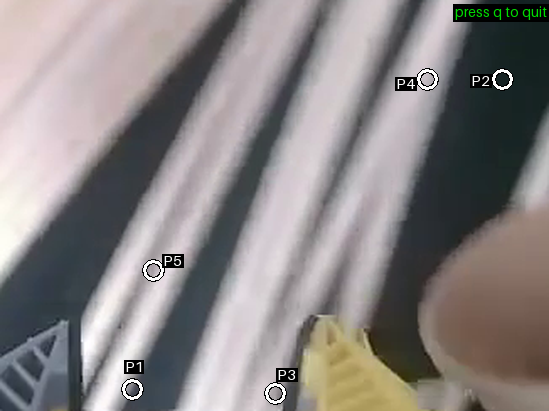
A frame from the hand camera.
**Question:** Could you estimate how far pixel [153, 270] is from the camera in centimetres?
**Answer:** 17.4 cm

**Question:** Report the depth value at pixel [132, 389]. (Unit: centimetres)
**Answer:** 17.2 cm

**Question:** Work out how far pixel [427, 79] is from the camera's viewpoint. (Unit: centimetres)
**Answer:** 18.3 cm

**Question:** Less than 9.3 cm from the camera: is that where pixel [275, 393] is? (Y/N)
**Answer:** N

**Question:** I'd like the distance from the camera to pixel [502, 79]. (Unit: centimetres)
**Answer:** 18.5 cm

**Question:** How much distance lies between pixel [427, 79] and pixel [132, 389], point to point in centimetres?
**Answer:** 9.8 cm

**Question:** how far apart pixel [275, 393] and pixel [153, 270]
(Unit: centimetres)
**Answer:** 3.9 cm

